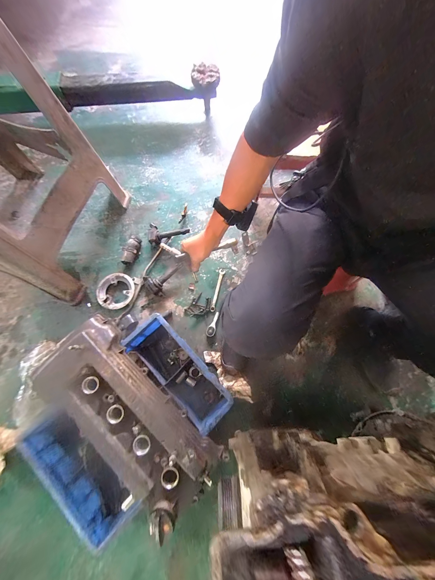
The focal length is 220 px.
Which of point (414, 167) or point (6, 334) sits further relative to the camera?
point (6, 334)

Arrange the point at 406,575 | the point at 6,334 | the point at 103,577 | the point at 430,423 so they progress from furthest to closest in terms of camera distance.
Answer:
the point at 6,334
the point at 103,577
the point at 430,423
the point at 406,575

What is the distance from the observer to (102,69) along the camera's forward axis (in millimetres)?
1016

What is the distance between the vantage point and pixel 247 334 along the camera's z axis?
71.3cm

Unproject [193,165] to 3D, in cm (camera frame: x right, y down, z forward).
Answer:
(-9.3, -49.4, 87.5)

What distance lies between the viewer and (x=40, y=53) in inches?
38.59

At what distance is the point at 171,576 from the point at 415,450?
64.2cm

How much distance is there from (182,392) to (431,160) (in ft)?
2.33

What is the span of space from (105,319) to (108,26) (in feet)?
5.25

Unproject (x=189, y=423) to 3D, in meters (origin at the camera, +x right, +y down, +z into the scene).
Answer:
(-0.068, 0.321, 0.530)

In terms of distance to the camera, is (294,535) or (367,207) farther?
(367,207)

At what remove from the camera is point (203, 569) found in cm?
55.0

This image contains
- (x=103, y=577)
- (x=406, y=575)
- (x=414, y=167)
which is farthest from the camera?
(x=103, y=577)

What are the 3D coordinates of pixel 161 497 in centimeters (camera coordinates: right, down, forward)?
(-11.8, 43.7, 46.5)

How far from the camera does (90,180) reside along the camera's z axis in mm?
647

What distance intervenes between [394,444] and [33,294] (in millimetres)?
1017

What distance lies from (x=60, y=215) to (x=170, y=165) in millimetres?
466

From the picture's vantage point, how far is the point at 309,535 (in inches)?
6.16

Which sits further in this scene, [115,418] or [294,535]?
[115,418]

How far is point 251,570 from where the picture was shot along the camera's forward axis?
147 mm

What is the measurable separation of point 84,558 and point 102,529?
0.578ft

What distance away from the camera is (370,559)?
0.15 metres

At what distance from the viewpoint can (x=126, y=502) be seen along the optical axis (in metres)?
0.45
